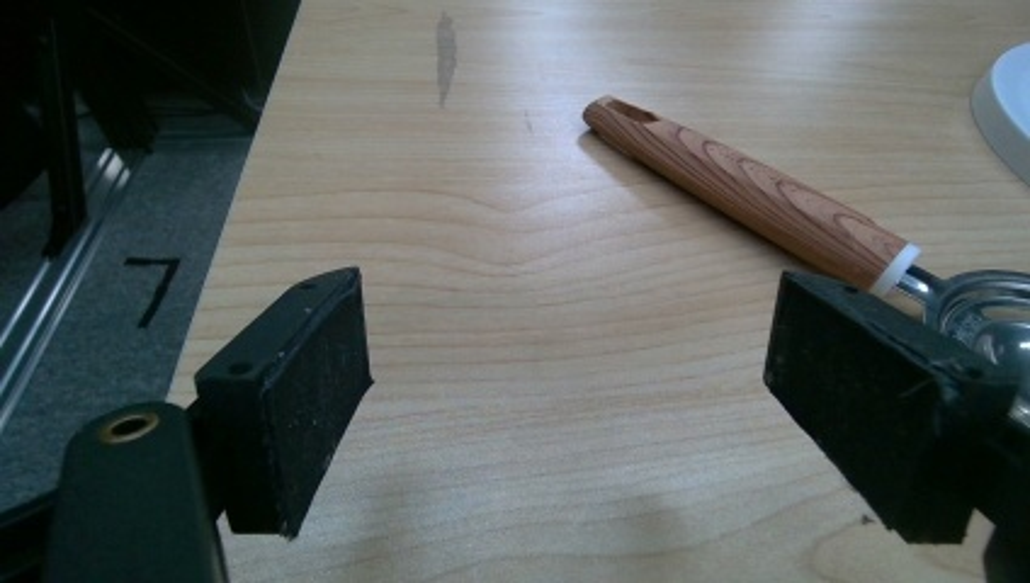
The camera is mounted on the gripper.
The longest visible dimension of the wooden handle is 0.12 m.
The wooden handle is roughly 0.02 m across.
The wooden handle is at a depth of 0.16 m.
